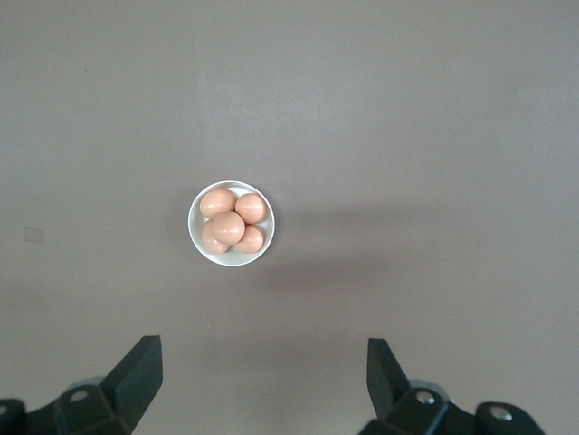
Query: Quick one: gripper-relative move to the orange-brown egg seen at (250, 206), all three components? Reply in plain English.
Result: Shift 1.7 in to the left, 1.6 in up and 12.5 in forward.
Query: Current distance from fingertips to the bowl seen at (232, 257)? Reply in plain English.
Result: roughly 13.5 in
